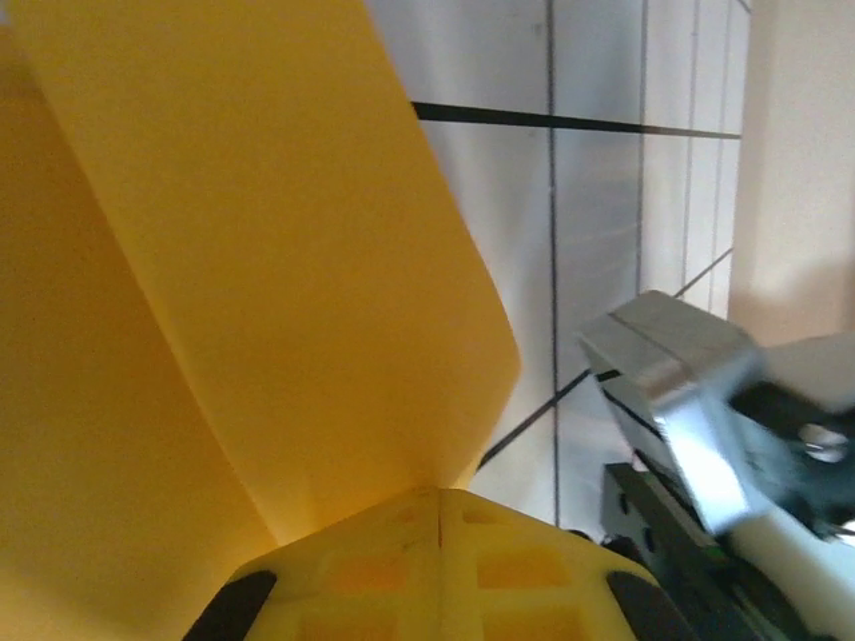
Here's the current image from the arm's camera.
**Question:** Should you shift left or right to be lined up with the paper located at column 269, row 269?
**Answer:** Left

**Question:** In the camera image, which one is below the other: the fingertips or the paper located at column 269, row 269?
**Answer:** The fingertips

